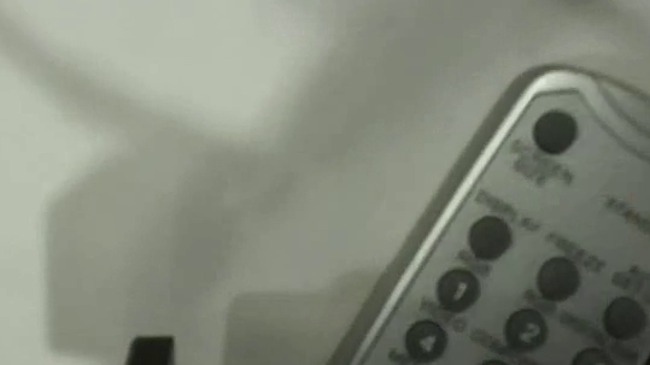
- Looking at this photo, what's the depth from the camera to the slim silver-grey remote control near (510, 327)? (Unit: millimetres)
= 155
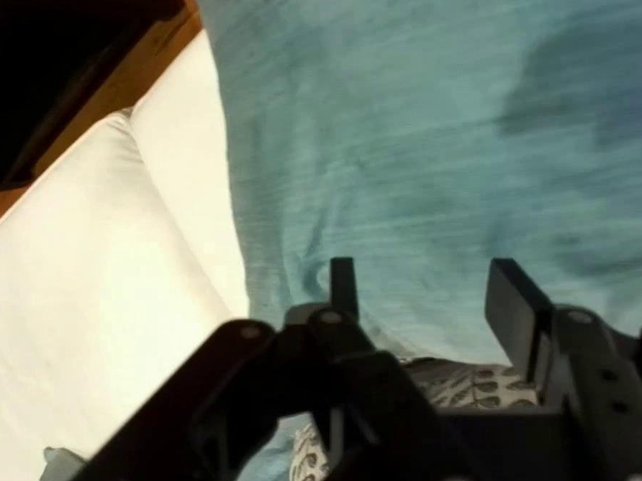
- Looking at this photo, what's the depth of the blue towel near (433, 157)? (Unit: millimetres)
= 302
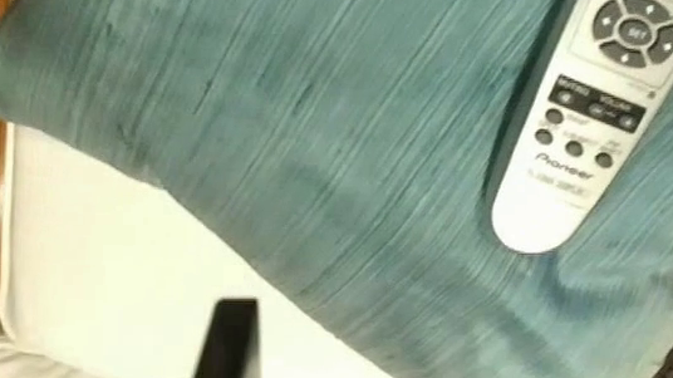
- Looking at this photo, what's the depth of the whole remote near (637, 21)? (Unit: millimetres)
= 311
